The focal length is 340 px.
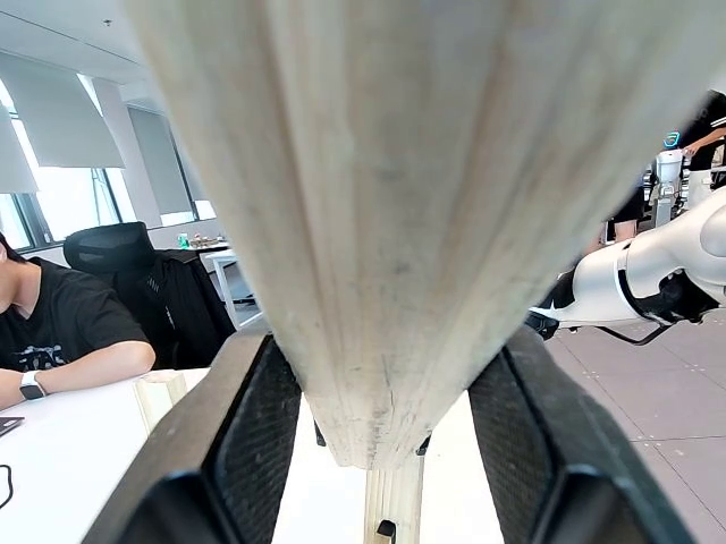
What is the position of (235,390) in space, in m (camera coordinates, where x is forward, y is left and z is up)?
(0.061, 0.025, -0.017)

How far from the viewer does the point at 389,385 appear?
7.5 centimetres

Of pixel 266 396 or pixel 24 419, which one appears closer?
pixel 266 396

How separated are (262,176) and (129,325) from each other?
984 millimetres

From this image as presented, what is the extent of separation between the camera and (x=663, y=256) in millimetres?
274

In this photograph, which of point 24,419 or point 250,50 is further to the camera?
point 24,419

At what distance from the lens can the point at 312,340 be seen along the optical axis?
0.07m

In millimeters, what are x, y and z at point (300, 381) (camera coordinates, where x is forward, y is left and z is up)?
(82, 18, -21)

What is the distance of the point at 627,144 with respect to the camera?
4.5 cm

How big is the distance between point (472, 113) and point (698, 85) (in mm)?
29

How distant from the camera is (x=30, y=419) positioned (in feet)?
2.21

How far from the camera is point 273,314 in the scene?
0.06 metres

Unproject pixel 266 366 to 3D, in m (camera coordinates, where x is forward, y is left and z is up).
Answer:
(0.067, 0.021, -0.014)

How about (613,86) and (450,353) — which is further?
(450,353)

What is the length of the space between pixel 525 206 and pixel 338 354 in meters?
0.04

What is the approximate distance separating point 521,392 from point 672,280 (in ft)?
0.99

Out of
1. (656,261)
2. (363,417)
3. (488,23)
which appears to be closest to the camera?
(488,23)

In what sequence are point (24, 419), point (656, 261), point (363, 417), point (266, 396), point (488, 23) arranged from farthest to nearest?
point (24, 419), point (656, 261), point (363, 417), point (266, 396), point (488, 23)

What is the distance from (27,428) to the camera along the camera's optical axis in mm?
643

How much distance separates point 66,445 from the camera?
0.58m

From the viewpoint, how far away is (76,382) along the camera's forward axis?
2.482 ft
